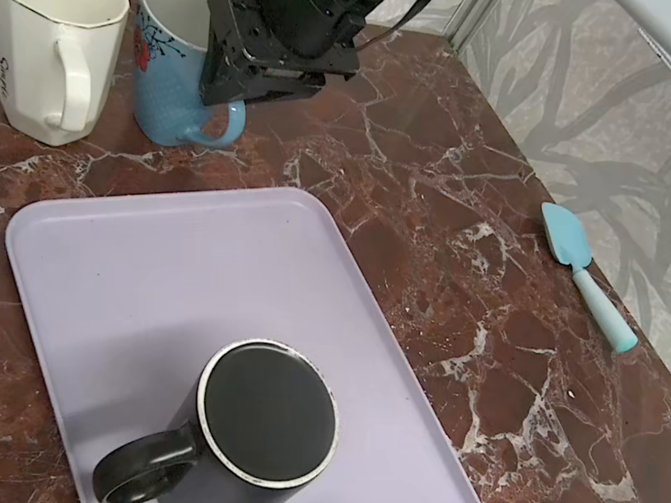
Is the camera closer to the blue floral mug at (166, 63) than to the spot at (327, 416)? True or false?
False
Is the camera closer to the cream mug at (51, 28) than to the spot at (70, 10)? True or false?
True
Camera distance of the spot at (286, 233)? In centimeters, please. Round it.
Roughly 50 cm
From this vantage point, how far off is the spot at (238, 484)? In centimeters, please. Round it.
Roughly 25 cm
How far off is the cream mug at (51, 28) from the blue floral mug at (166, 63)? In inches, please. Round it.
Roughly 3 in
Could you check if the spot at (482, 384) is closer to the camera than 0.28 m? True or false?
False
